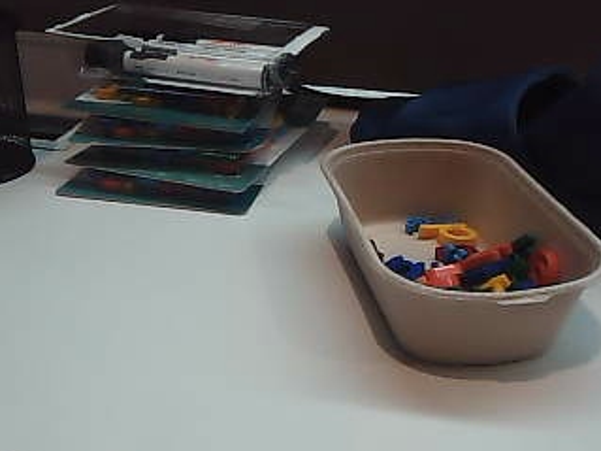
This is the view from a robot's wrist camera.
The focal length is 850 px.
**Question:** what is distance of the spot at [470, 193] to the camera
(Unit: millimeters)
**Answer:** 519mm

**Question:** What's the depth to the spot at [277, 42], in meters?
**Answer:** 0.629m

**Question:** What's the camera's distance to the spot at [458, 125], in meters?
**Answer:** 0.550m

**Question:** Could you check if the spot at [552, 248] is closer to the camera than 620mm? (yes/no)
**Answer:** yes

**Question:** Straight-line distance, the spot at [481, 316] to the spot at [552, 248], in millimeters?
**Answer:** 92mm

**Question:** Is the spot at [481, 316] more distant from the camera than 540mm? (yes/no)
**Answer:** no

